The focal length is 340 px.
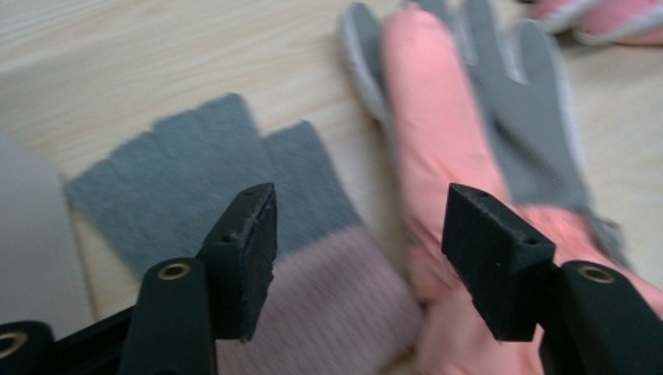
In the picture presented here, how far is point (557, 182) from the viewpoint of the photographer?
0.136 m

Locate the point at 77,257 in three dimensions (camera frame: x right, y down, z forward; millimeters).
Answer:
(-115, 31, 153)

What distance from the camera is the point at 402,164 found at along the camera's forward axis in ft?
0.463

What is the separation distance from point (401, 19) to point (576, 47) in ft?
0.469

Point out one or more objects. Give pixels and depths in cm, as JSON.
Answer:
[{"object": "pink cuff", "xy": [333, 300], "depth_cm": 14.9}]

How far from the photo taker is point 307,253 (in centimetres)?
15.8

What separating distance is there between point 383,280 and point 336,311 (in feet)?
0.082

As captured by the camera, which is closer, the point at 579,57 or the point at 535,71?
the point at 535,71

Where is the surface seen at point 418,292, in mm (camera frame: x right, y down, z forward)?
(37, 45, 146)

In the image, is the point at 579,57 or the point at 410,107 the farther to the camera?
the point at 579,57

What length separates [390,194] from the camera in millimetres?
171

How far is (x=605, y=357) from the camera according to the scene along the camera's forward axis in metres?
0.046

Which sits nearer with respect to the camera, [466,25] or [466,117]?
[466,117]

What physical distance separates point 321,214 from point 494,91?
0.103 m

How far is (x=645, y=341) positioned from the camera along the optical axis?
4.8cm

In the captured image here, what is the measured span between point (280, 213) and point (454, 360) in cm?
9.5

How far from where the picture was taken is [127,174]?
17.0 centimetres

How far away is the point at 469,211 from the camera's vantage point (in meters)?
0.085
